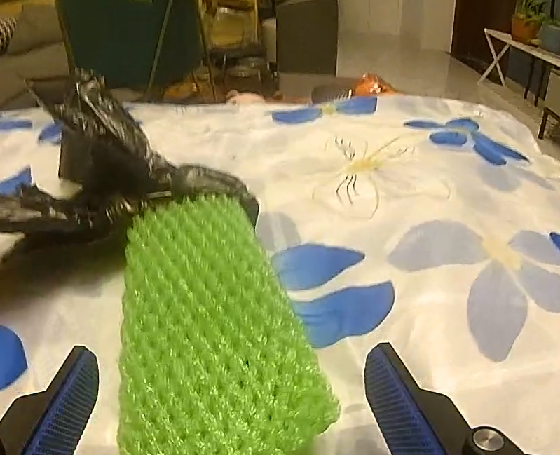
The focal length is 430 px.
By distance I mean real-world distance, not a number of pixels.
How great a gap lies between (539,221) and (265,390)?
0.179m

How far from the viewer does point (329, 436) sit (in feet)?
0.408

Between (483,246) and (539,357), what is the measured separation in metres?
0.065

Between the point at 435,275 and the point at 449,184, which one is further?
the point at 449,184

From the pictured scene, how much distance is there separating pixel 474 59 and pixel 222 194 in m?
3.946

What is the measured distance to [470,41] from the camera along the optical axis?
3455mm

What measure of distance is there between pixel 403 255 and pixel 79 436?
0.148m

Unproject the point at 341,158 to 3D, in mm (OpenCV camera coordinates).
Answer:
(40, -45, 279)

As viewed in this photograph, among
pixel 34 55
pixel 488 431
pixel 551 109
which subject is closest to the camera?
pixel 488 431

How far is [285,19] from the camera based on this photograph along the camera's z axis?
1.756 metres

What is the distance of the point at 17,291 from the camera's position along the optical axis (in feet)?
0.581

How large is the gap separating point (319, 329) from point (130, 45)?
41.1 cm

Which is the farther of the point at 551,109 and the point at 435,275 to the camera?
the point at 551,109

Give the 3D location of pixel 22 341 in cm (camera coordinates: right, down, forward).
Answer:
(-10.6, 4.7, 15.3)

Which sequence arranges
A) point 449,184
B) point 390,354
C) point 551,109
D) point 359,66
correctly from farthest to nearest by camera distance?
1. point 359,66
2. point 551,109
3. point 449,184
4. point 390,354

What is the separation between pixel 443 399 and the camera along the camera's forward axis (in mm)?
89

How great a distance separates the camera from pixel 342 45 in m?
3.522

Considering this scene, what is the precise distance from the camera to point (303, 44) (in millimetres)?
1866

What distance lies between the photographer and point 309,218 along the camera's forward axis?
22.4 cm

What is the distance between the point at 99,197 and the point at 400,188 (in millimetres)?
159

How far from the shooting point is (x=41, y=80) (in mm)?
1231

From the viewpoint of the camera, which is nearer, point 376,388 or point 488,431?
point 488,431

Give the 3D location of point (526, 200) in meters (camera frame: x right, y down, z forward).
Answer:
(0.145, -0.017, 0.225)
